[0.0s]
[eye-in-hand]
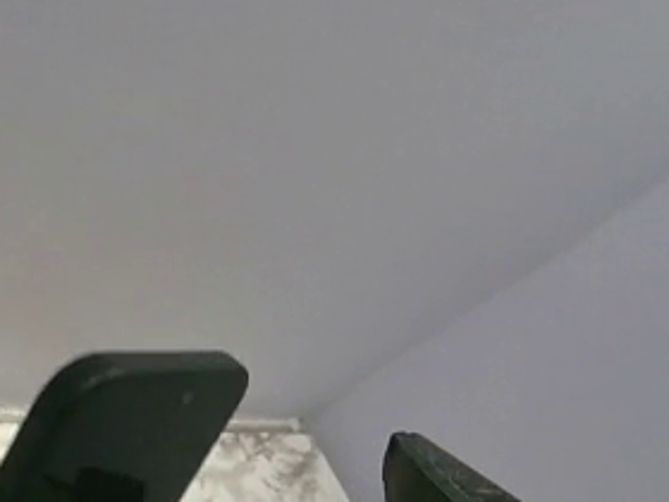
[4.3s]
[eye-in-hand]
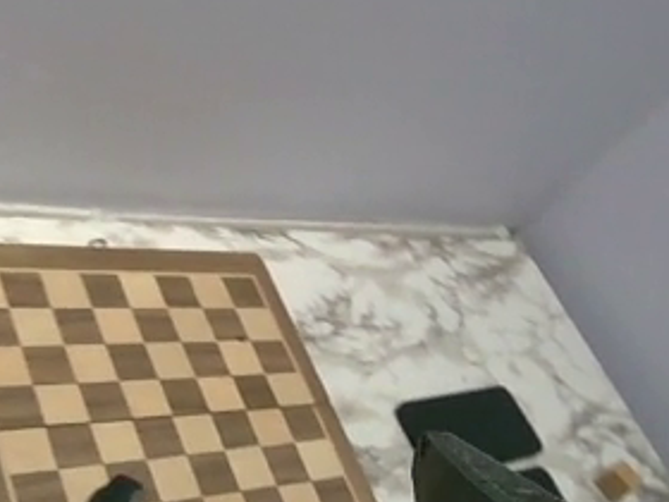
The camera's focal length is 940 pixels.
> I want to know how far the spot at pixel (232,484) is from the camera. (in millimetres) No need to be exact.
The camera is 596 millimetres from the spot at pixel (232,484).
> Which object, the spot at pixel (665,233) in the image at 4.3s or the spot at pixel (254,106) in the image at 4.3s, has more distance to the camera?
It would be the spot at pixel (665,233) in the image at 4.3s.
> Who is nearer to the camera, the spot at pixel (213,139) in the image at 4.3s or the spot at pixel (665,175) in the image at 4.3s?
It looks like the spot at pixel (213,139) in the image at 4.3s is nearer.
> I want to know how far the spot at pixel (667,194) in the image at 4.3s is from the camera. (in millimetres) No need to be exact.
The spot at pixel (667,194) in the image at 4.3s sits about 1016 millimetres away.
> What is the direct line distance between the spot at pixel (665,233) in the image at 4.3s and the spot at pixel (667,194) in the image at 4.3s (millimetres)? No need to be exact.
The distance is about 39 millimetres.
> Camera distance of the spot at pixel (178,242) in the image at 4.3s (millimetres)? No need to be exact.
759 millimetres or so.
